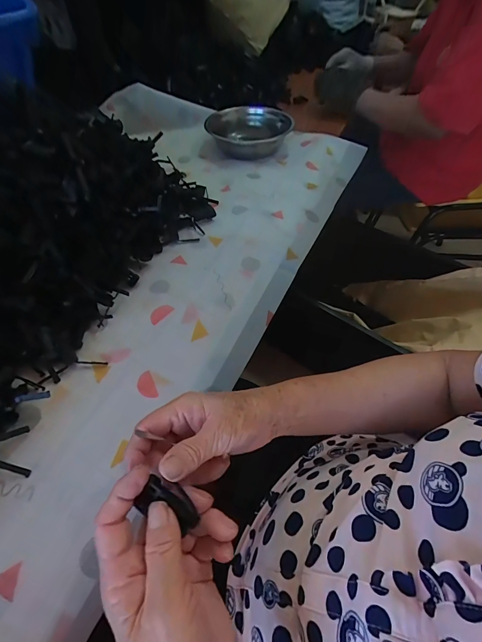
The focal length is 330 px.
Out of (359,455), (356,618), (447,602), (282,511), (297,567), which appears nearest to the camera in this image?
(447,602)

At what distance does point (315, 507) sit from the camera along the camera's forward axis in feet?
0.95

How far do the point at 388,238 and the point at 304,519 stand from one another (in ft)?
3.13

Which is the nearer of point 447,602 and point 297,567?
point 447,602

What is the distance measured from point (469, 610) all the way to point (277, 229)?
53.2 cm

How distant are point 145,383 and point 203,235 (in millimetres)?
296

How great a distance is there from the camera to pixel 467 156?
2.885 ft

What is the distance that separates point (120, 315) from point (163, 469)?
0.939 feet

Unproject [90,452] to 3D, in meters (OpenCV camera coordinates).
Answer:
(-0.162, 0.141, 0.349)

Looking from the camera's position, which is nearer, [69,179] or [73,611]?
[73,611]

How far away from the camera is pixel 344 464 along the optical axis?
1.094ft

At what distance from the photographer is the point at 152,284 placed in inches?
19.86

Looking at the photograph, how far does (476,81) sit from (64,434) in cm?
92.8

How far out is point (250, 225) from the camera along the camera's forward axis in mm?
589

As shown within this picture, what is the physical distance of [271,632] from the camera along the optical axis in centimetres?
25.1

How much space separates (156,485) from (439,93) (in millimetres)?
877

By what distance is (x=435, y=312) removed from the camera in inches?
39.31

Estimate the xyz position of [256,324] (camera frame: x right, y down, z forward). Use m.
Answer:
(0.023, 0.006, 0.486)

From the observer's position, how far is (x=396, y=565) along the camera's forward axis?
208 mm

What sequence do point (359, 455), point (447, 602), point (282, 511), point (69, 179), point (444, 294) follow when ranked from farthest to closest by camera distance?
1. point (444, 294)
2. point (69, 179)
3. point (359, 455)
4. point (282, 511)
5. point (447, 602)

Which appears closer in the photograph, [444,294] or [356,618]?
[356,618]

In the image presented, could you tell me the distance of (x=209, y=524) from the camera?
8.81 inches

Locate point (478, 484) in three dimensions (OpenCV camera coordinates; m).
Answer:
(0.148, 0.102, 0.203)
